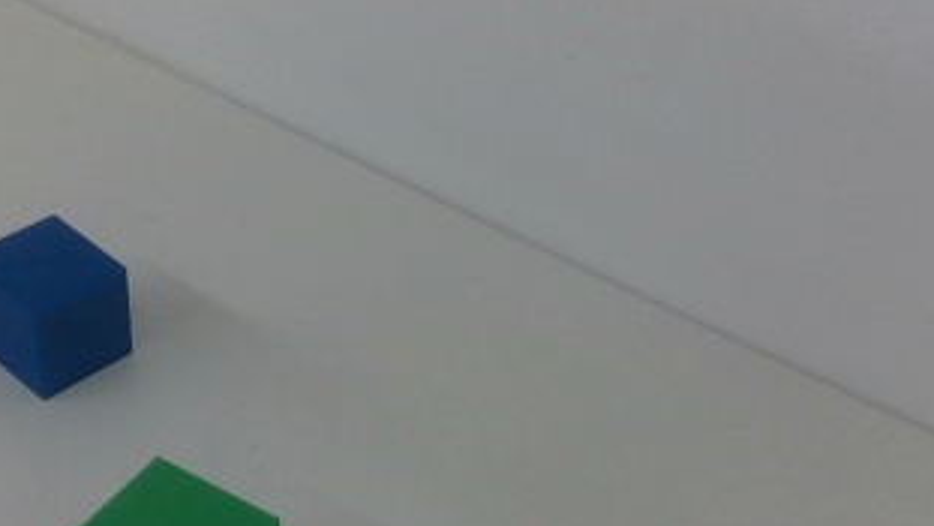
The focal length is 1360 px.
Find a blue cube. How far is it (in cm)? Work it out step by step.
Location: (43, 278)
Endpoints: (13, 231), (86, 376)
Size in the image = √((86 − 13)² + (376 − 231)²) = 162 px
Physical size ≈ 7.3 cm
Distance = focal length × physical size / size in the image = 1360 × 7.3 / 162 = 61.3 cm
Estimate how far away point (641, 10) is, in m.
0.629
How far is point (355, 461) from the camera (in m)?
0.617
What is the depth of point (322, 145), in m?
0.790
